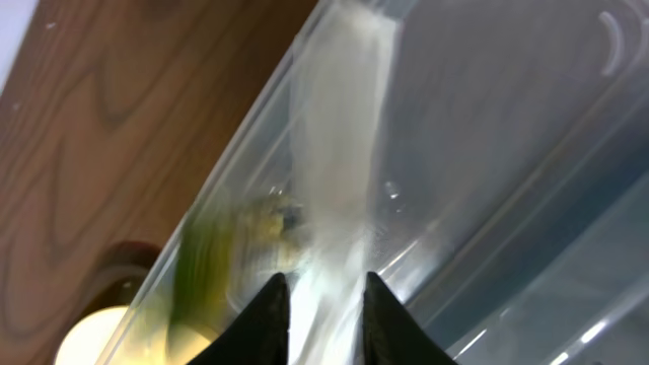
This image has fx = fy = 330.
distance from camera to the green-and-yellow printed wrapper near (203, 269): 238 mm
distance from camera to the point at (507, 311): 206 mm
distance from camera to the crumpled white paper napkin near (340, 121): 201 mm
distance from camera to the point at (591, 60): 174 mm
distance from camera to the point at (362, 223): 208 mm
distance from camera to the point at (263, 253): 225 mm
